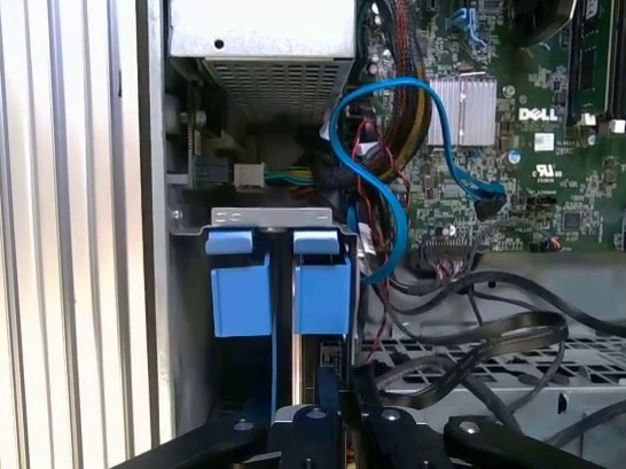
checking depth order, the point at <272, 287> or the point at <503, 18> nearer the camera?
A) the point at <272, 287>
B) the point at <503, 18>
-> A
Depth to the point at <613, 319>, please.
A) 188 mm
B) 330 mm
-> B
Tell me the distance from the viewpoint to the point at <358, 138>.
A) 836 mm
B) 468 mm
C) 262 mm
-> C
Does the point at <591, 179> lie farther from the camera than the point at <228, 173>?
A) Yes
B) No
-> A
Depth estimate for the point at <339, 278>, please.
A) 168 mm
B) 304 mm
C) 93 mm
-> A
